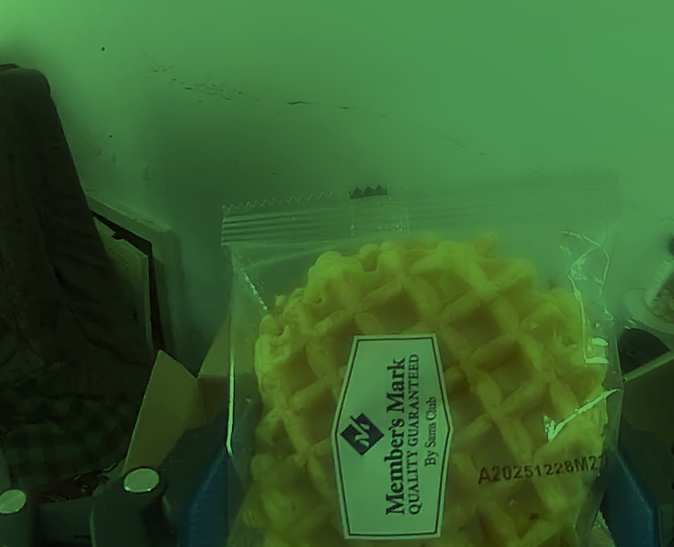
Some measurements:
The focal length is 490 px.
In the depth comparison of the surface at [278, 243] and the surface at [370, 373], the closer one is the surface at [370, 373].
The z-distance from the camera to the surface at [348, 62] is 530 mm.
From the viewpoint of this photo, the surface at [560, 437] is 79 mm away.
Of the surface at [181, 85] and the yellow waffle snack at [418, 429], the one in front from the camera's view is the yellow waffle snack at [418, 429].
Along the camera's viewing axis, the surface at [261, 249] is 120 mm out.
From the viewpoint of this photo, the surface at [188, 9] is 606 mm away.
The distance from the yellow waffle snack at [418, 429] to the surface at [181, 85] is 707 mm.
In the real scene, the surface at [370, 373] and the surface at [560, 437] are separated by 37 mm, point to point.
